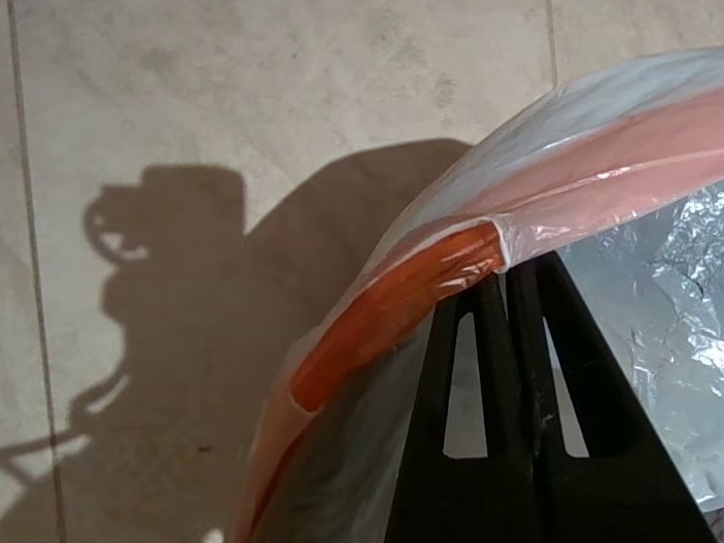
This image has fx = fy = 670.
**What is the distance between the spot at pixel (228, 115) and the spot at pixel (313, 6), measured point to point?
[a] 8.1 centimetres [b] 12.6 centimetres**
a

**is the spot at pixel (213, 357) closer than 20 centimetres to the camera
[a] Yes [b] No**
b

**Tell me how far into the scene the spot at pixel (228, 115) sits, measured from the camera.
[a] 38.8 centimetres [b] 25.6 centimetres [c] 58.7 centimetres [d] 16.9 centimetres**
a

